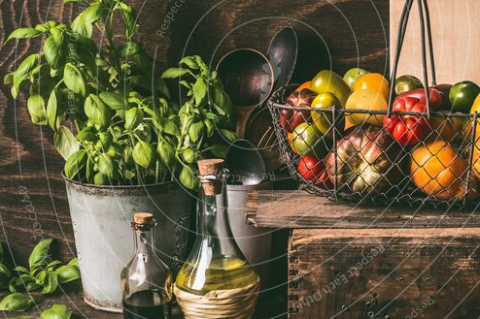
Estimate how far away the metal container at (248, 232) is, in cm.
100.2
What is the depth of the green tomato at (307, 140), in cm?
90.0
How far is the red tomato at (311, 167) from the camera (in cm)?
91.3
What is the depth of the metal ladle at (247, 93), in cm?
109.9
